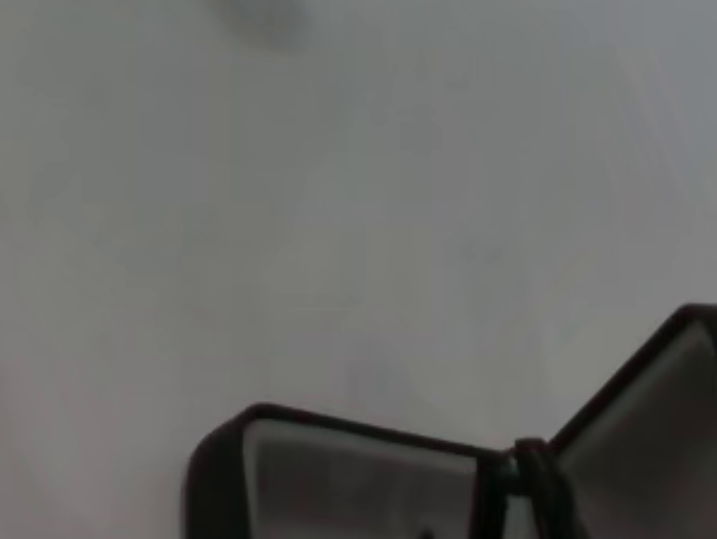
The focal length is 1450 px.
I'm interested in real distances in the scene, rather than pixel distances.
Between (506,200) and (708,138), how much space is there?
96 millimetres

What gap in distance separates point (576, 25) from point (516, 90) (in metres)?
0.040

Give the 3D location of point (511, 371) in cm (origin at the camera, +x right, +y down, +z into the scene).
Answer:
(2.9, 1.9, 28.2)

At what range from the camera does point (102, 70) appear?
9.40 inches

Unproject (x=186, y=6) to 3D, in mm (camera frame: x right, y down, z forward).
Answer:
(-31, -48, 260)

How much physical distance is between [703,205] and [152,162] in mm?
171

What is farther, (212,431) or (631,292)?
(631,292)

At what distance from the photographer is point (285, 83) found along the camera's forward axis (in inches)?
10.63

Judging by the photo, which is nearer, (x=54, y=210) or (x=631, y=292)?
(x=54, y=210)

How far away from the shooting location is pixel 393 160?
0.283m

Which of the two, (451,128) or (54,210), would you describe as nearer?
(54,210)

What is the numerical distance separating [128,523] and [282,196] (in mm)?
72

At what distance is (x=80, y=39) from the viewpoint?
0.239 m

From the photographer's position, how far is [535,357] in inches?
11.38

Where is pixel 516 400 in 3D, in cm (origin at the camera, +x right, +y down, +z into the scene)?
(3.0, 2.5, 27.9)

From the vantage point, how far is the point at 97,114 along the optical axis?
23.5cm

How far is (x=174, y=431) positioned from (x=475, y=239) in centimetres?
9.3

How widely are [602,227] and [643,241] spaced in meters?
0.014

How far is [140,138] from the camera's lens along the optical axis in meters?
0.239

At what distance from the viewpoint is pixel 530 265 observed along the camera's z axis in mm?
301

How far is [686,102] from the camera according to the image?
14.87 inches
